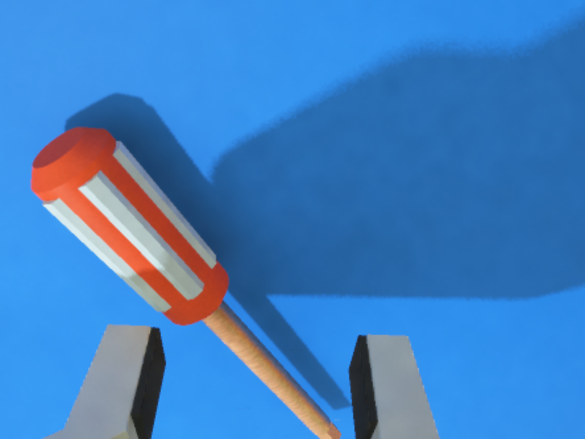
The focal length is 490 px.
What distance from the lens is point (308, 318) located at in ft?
0.454

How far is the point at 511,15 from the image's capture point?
83 millimetres

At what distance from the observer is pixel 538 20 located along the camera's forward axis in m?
0.084

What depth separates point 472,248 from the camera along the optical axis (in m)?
0.122

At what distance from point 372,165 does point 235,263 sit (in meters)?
0.042

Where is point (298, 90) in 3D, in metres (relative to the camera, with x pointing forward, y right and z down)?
(0.091, 0.001, -0.024)

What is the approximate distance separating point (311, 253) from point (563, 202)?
5.9 cm

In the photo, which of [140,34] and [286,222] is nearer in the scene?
[140,34]

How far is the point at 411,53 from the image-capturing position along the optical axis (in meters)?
0.087

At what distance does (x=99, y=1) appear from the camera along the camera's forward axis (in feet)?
0.261

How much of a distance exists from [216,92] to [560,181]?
3.00 inches

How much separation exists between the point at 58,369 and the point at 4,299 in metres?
0.035

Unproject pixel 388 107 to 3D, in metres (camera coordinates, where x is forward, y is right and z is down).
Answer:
(0.094, 0.018, -0.021)

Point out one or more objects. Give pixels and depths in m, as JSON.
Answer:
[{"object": "screwdriver", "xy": [154, 251], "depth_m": 0.095}]

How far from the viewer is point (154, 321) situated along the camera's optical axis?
13.7cm

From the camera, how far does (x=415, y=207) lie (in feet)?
0.367

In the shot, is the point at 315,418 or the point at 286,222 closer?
the point at 286,222
